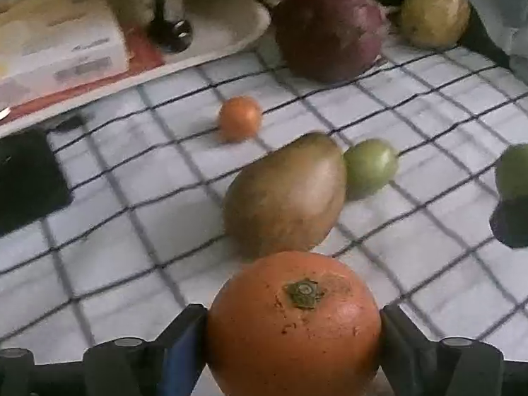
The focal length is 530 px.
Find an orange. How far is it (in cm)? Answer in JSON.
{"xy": [292, 336], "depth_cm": 12.8}
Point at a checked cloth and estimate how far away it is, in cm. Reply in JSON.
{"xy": [440, 121], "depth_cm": 34.8}
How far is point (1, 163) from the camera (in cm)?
28.8
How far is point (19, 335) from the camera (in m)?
0.221
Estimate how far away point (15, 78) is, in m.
0.314
